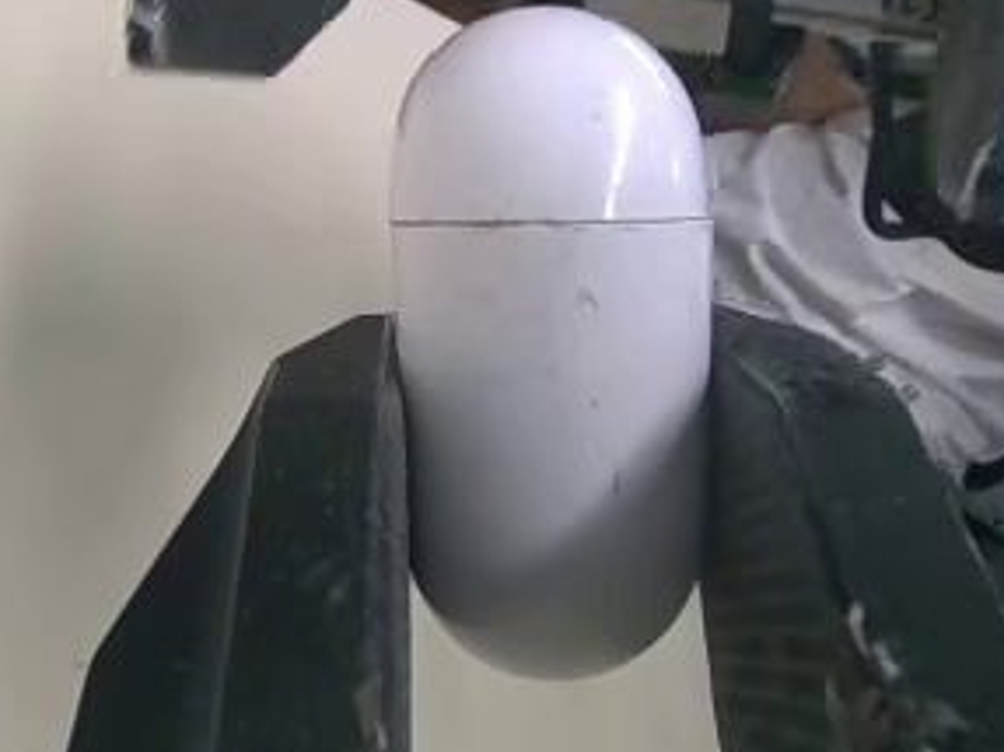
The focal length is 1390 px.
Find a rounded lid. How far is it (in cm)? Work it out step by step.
Position in the image: (547, 113)
Edge pixels: (404, 115), (694, 115)
Apparent size = 694 - 404 = 290 px
Actual size ≈ 1.9 cm
Distance = focal length * actual size / apparent size = 1390 * 1.9 / 290 = 9.1 cm
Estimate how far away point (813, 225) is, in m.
1.009
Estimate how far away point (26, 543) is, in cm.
24.3
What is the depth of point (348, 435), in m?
0.078
